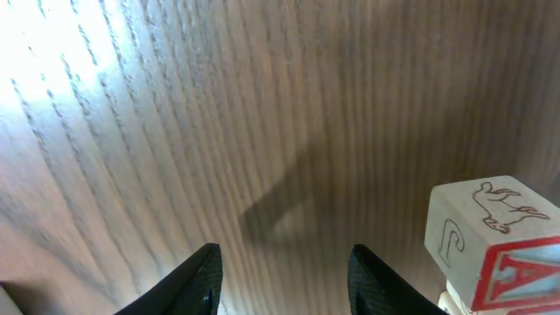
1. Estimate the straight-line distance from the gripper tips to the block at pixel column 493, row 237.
6.3 cm
